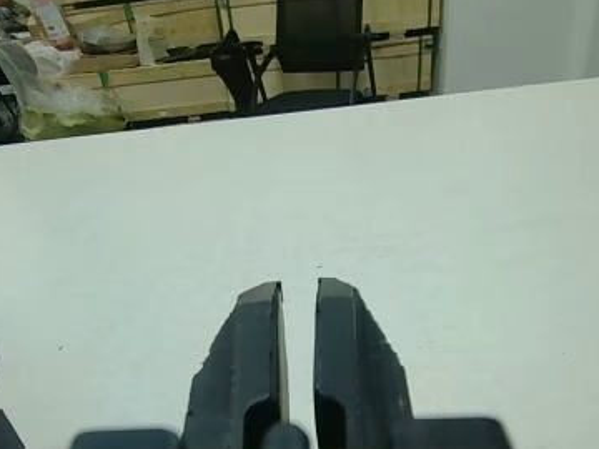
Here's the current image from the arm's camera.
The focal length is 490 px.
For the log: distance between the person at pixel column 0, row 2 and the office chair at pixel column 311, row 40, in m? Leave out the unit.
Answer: 2.284
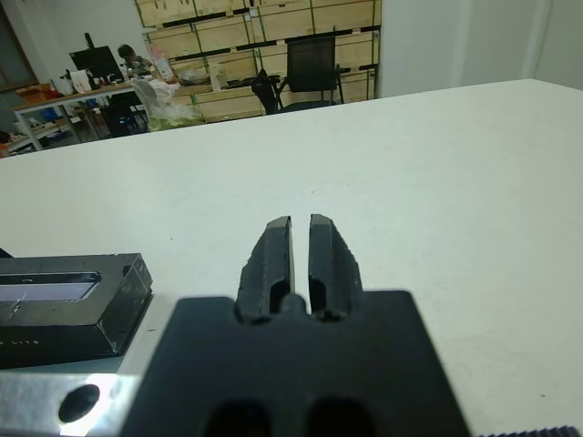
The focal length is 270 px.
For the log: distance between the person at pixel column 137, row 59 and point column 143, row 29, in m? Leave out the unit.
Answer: 0.777
